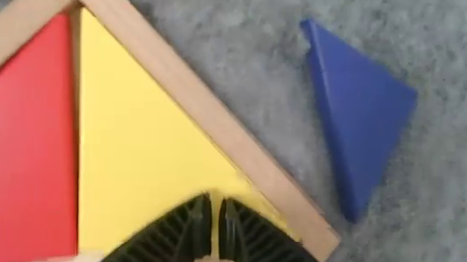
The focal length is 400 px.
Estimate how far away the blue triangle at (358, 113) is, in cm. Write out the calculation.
Physical size: about 3.3 cm
Edge pixels: (321, 123), (415, 100)
Size in pixels = sqrt((415 - 321)^2 + (123 - 100)^2) = 97 px
Depth = focal length * physical size / size in pixels = 400 * 3.3 / 97 = 13.6 cm
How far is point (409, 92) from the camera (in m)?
0.135
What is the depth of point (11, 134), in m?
0.111
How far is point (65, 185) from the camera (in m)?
0.115
